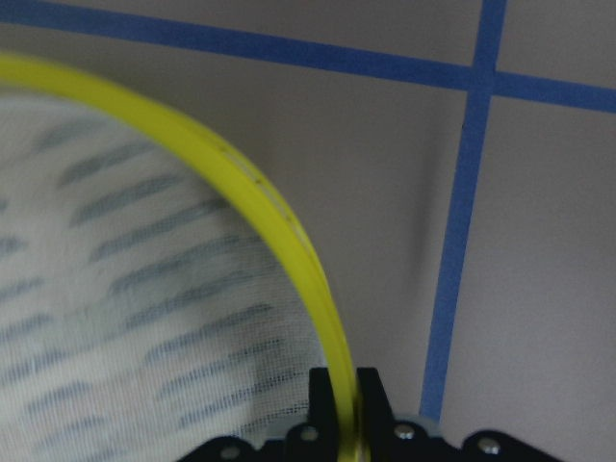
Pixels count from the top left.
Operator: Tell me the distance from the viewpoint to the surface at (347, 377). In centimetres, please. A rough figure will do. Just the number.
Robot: 13
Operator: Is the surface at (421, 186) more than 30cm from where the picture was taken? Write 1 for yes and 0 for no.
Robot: 0
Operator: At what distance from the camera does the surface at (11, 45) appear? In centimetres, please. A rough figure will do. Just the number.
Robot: 17
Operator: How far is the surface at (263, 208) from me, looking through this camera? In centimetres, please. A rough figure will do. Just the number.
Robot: 12
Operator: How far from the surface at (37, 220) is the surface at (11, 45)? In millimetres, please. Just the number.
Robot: 72
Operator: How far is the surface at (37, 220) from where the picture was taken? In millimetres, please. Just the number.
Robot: 154
